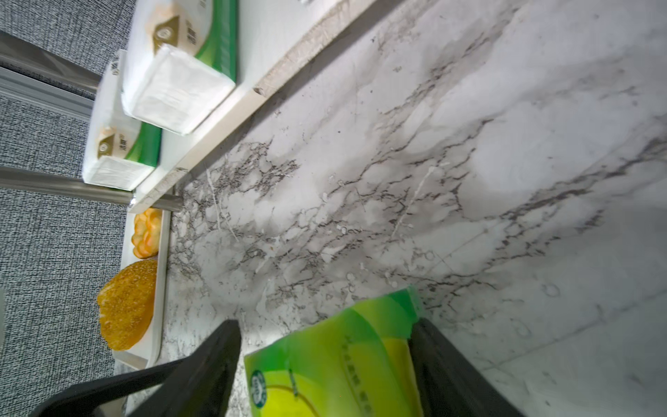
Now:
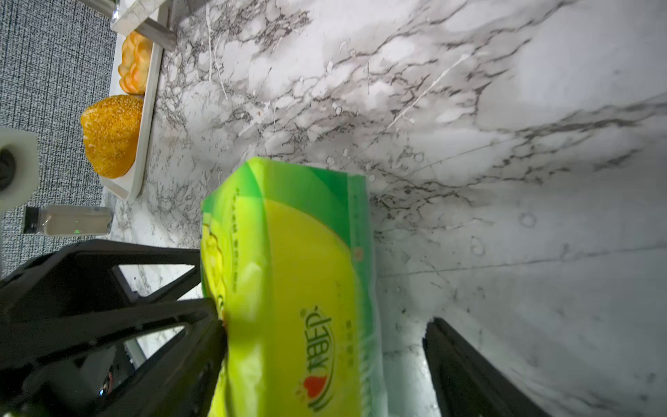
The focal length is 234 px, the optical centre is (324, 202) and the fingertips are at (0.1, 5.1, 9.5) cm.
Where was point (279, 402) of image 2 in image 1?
out of view
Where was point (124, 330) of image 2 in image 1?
out of view
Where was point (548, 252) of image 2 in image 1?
[586, 316]
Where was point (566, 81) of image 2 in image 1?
[517, 171]
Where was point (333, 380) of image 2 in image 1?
out of view
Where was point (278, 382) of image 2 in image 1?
out of view
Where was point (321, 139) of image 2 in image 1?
[336, 259]
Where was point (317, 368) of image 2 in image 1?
out of view
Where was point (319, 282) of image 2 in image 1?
out of view
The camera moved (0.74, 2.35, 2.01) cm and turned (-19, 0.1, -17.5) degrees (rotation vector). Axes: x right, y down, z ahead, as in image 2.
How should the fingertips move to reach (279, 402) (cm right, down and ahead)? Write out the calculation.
Same point in image 1: out of view, so can't triangulate
Depth ≈ 7.9 cm
Right of the camera ≈ -1.5 cm
Down from the camera ≈ 6.3 cm
Offset = (right, down, depth) - fingertips = (-1.5, 6.3, 7.9) - (0.1, 5.1, 9.5) = (-1.6, 1.2, -1.6) cm
Would closing now pinch that exact spot? yes
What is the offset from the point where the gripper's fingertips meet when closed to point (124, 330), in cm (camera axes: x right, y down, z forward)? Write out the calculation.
Same point in image 1: out of view, so can't triangulate
Depth ≈ 11.1 cm
Right of the camera ≈ -9.5 cm
Down from the camera ≈ 5.7 cm
Offset = (right, down, depth) - fingertips = (-9.5, 5.7, 11.1) - (0.1, 5.1, 9.5) = (-9.6, 0.6, 1.6) cm
Would closing now pinch that exact spot? no
